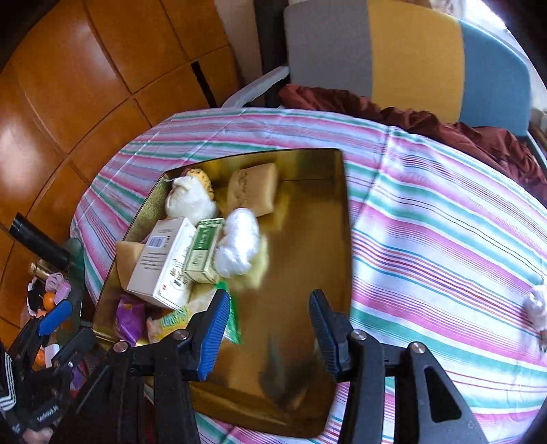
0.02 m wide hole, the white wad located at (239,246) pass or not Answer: no
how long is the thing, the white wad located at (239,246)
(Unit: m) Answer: 0.075
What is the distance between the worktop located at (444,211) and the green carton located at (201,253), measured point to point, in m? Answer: 0.300
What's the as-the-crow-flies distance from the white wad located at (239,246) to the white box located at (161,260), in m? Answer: 0.083
